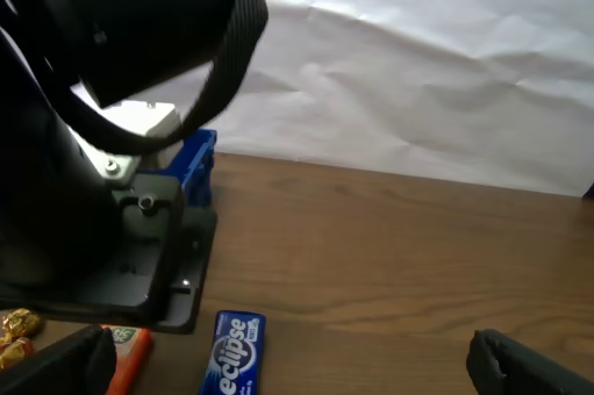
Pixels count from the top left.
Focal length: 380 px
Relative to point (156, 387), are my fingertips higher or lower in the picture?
higher

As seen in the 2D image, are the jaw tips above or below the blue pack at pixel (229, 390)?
above

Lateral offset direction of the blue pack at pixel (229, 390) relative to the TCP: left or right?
left

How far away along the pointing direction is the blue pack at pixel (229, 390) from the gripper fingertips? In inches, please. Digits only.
3.3

